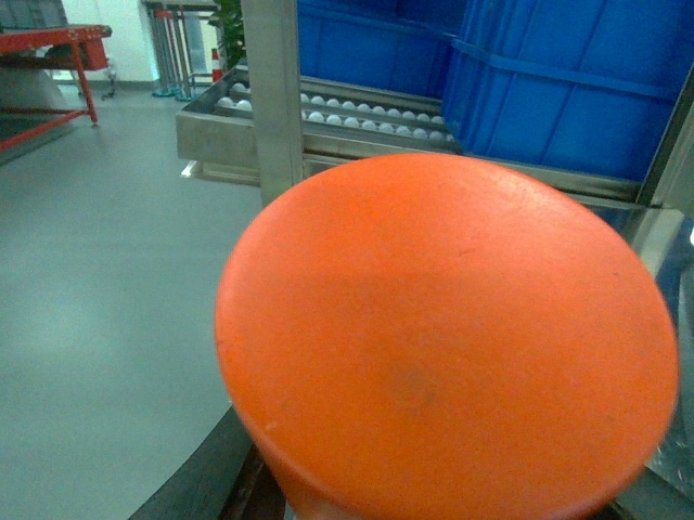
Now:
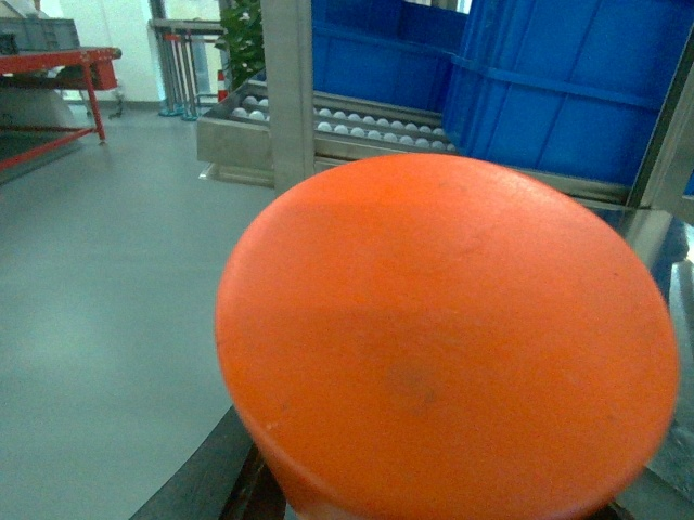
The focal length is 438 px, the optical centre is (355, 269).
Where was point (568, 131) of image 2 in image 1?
[575, 123]
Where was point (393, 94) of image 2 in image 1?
[390, 79]
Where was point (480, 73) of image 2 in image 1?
[483, 60]
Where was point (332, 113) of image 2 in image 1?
[325, 100]
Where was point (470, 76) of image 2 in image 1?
[471, 62]
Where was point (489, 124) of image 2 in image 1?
[491, 115]
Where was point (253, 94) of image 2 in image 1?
[241, 81]
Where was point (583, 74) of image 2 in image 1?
[593, 61]
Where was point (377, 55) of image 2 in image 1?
[373, 38]
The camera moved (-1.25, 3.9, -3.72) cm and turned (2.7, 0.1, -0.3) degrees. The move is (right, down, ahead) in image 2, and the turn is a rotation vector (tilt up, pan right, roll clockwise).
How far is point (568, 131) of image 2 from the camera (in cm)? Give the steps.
Same point in image 1: (575, 123)
Lens distortion: small
Without the rotation = (575, 123) rotated by (-2.7, -0.1, 0.3) degrees = (572, 147)
Shift in y = 147 − 131 = 16 px
Pixels from centre = 147 − 269 = -122 px
Depth = (focal length × move down − pixels from centre × move ahead) / shift = (438 × 3.9 − (-122) × (-3.72)) / 16 = (1708.2 − 453.84) / 16 = 1254.36 / 16 = 78.4 cm
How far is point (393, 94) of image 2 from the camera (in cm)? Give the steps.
Same point in image 1: (390, 79)
Lens distortion: small
Without the rotation = (390, 79) rotated by (-2.7, -0.1, 0.3) degrees = (389, 103)
Shift in y = 103 − 94 = 9 px, too small to triangulate
Depth ≈ 118.4 cm
